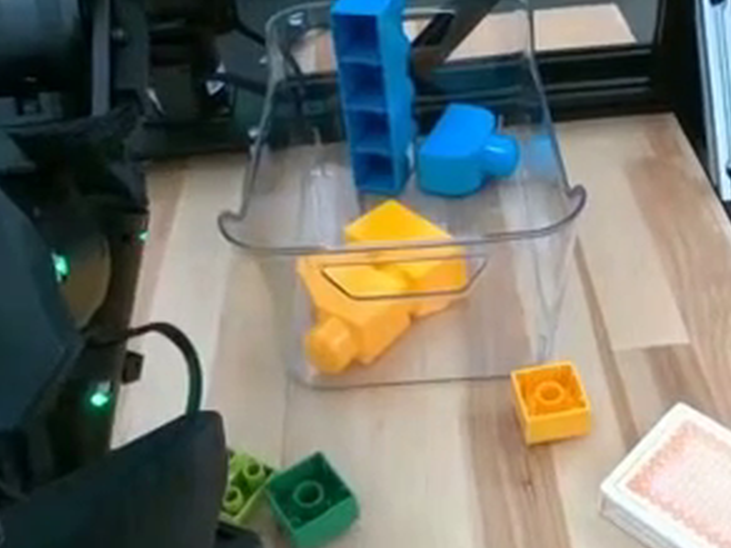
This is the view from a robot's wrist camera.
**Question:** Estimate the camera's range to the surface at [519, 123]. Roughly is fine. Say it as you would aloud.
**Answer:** fifty-six centimetres

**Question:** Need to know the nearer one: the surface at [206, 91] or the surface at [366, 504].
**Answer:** the surface at [366, 504]

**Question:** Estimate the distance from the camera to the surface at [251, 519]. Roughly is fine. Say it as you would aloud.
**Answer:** thirty-eight centimetres

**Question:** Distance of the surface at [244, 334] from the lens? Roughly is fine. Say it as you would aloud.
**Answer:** forty-eight centimetres

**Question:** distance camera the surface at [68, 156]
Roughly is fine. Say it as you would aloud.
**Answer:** twenty-four centimetres

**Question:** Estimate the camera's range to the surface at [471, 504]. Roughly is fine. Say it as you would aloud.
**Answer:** thirty-seven centimetres

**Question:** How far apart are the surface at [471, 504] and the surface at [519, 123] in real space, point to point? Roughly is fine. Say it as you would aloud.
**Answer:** twenty-nine centimetres

